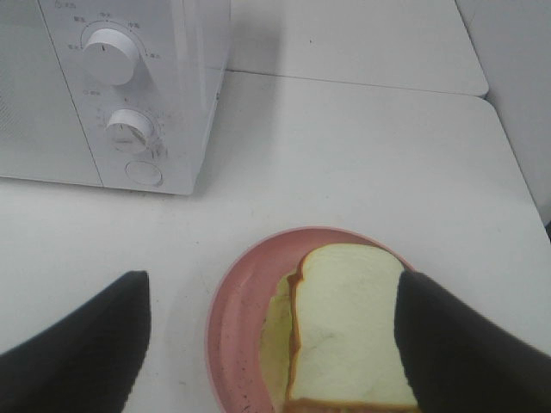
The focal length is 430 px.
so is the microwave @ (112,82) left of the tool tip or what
yes

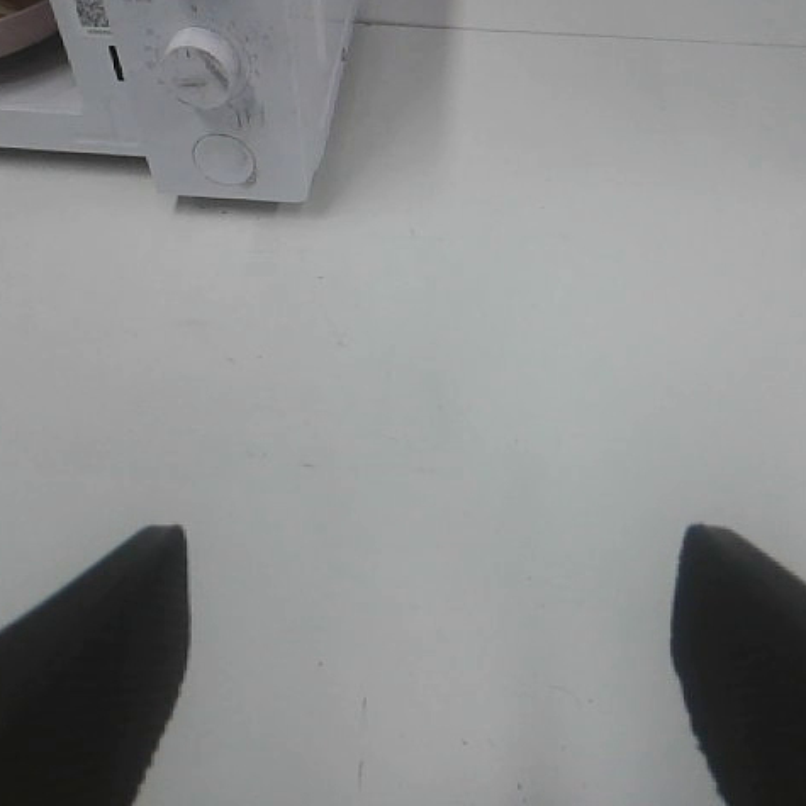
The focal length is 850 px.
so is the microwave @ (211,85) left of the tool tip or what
yes

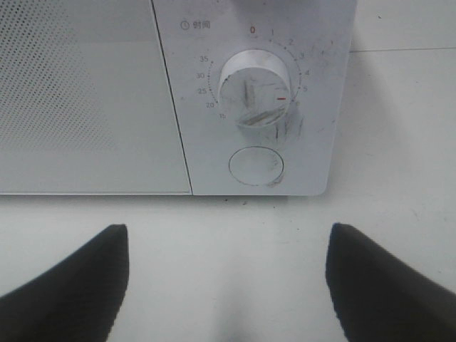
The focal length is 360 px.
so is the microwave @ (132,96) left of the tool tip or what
yes

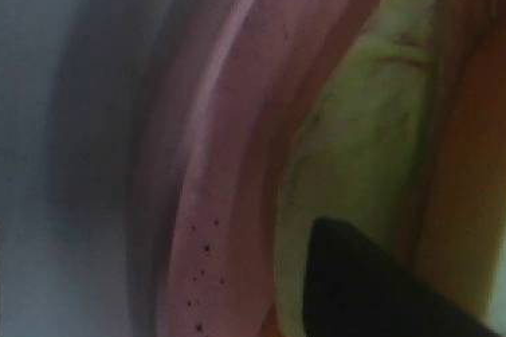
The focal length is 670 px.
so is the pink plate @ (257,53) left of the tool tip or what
no

